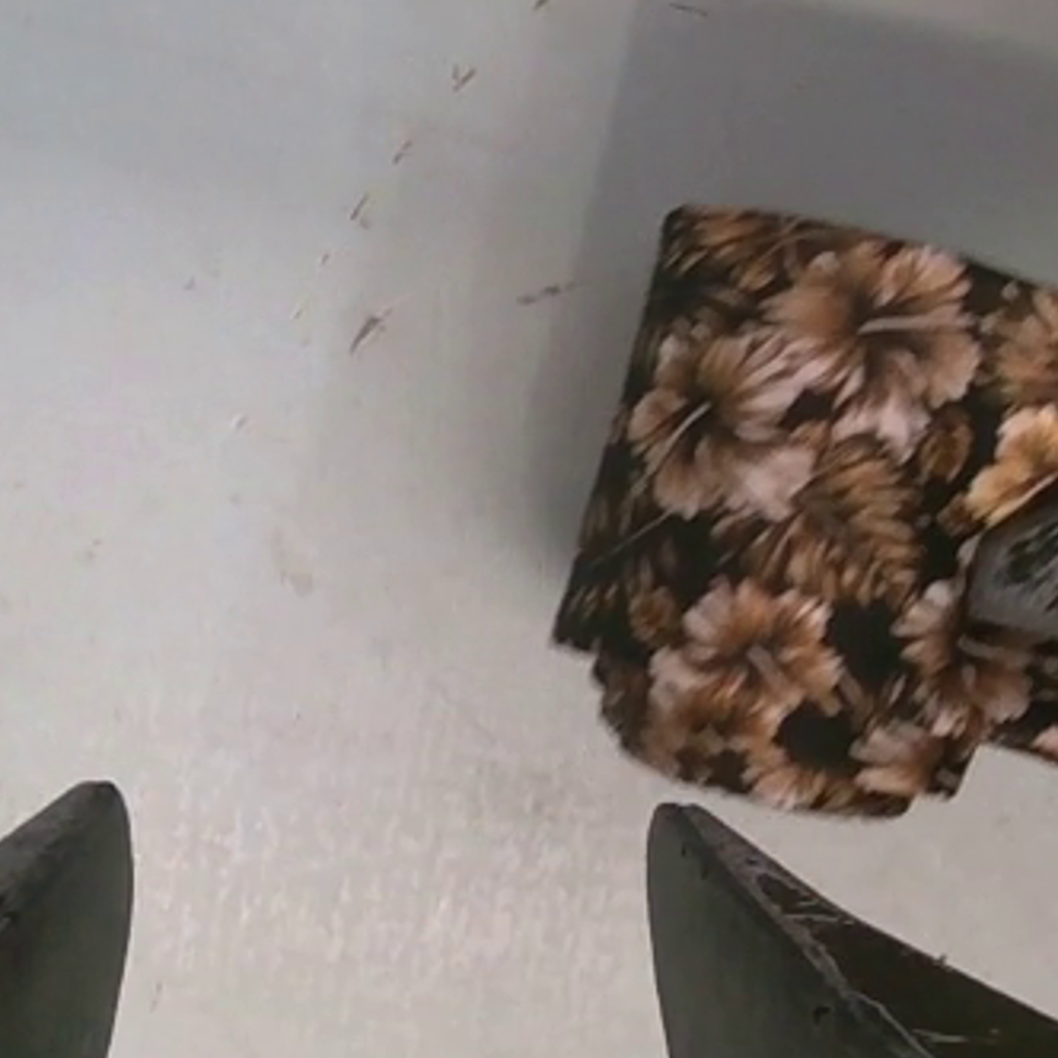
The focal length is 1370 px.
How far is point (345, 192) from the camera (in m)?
0.225
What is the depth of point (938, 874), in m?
0.296
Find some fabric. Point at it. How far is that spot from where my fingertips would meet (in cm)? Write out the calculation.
Where the fingertips would meet: pixel (375, 829), depth ≈ 14.9 cm
Fabric: pixel (871, 390), depth ≈ 19.1 cm
Ahead = object depth − fingertip depth = 19.1 − 14.9 = 4.2 cm
Right of the fingertips ≈ 6.9 cm
Down from the fingertips ≈ -5.6 cm
Distance = √(ahead² + right² + down²) = √(4.2² + 6.9² + (-5.6)²) = 9.8 cm
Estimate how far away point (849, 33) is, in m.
0.237
